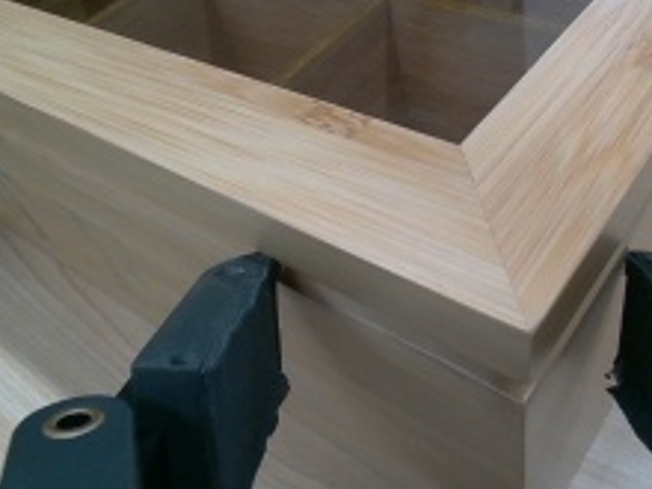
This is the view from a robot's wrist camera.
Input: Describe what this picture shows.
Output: A close-up of the corner of a wooden box with a clear window in its lid and dividers inside, with the dark gripper fingers on either side of the corner.
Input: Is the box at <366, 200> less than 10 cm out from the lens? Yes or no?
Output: yes
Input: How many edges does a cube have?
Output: A cube has twelve edges.
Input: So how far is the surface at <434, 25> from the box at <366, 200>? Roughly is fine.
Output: around 8 cm
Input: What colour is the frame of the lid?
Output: It is a light tan wood colour.
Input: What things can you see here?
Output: A wooden box with a see-through lid and inner compartments, a pale wood-grain surface, and two dark gripper fingers.
